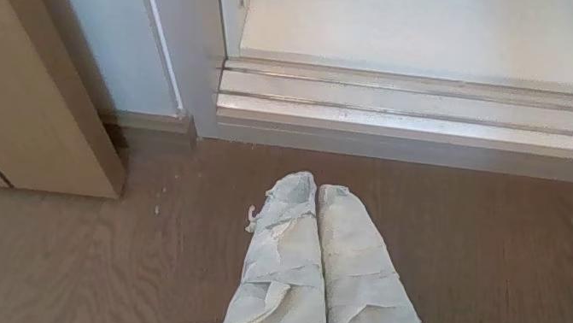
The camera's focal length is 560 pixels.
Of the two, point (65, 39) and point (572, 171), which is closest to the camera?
Point (65, 39)
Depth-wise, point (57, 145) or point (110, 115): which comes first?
Point (57, 145)
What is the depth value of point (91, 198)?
0.768 m
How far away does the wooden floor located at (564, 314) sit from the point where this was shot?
0.719 m
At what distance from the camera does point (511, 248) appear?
0.764 m
